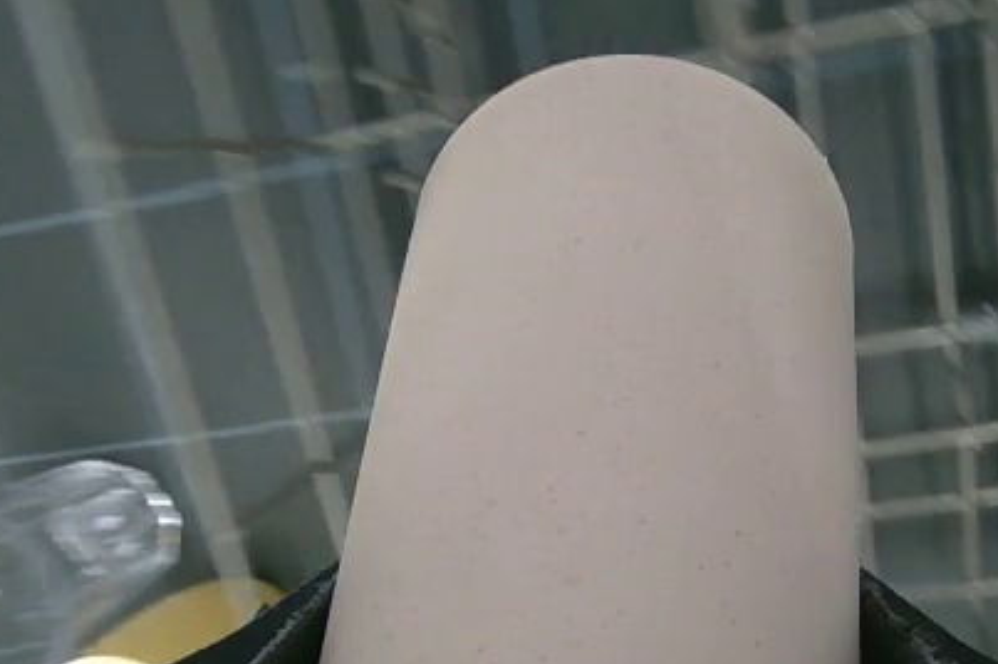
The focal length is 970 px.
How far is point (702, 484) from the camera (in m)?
0.103
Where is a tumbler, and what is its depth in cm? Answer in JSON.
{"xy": [605, 499], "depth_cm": 10.0}
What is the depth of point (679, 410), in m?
0.108
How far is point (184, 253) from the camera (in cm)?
43.2
